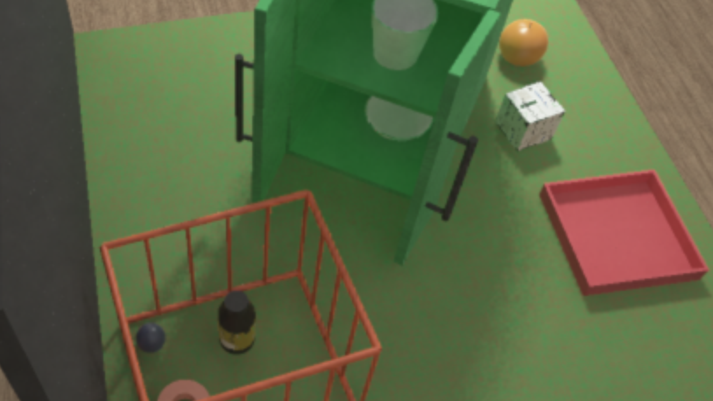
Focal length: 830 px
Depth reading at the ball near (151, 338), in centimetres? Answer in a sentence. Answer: The picture puts the ball near (151, 338) at a depth of 105 centimetres.
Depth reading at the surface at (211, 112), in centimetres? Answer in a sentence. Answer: The picture puts the surface at (211, 112) at a depth of 133 centimetres.
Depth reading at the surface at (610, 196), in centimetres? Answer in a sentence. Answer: The picture puts the surface at (610, 196) at a depth of 131 centimetres.
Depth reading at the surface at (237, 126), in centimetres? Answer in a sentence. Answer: The picture puts the surface at (237, 126) at a depth of 113 centimetres.
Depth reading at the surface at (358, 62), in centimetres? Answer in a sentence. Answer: The picture puts the surface at (358, 62) at a depth of 115 centimetres.
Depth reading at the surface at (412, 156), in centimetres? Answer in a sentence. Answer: The picture puts the surface at (412, 156) at a depth of 131 centimetres.
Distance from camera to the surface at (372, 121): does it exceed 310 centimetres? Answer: No
